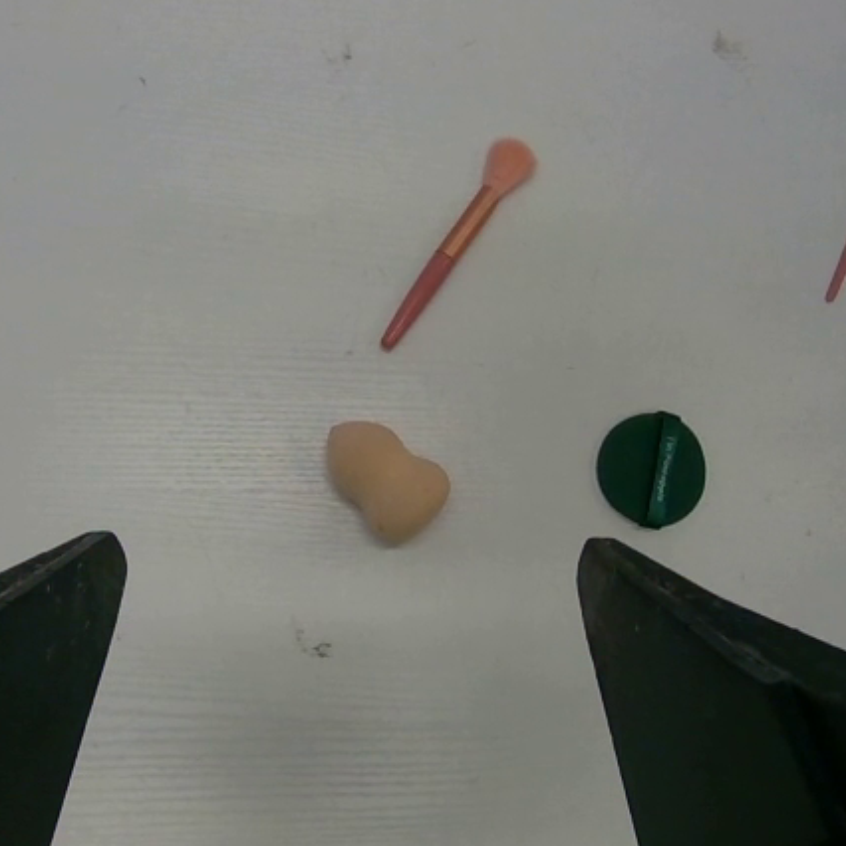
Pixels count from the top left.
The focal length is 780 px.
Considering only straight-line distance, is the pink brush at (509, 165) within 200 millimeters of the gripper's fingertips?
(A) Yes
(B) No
B
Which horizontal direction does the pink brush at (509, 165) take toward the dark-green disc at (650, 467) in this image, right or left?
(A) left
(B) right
B
